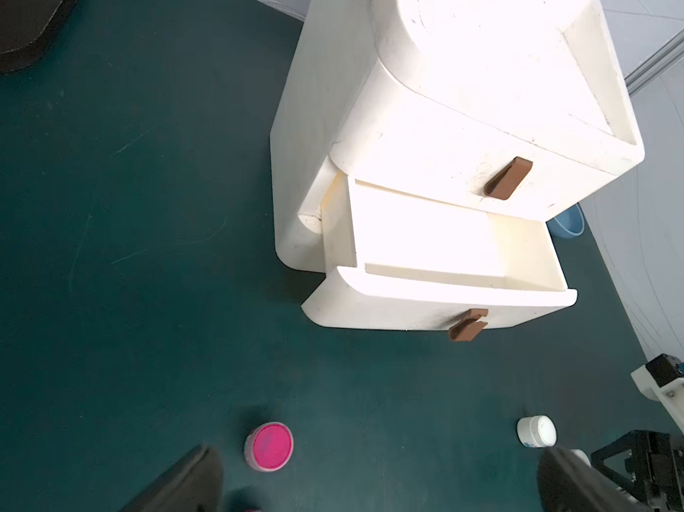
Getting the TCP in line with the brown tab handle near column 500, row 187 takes 0.09 m to the right and 0.03 m up.
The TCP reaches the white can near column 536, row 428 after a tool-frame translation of 0.19 m to the right, 0.25 m down and 0.22 m forward.
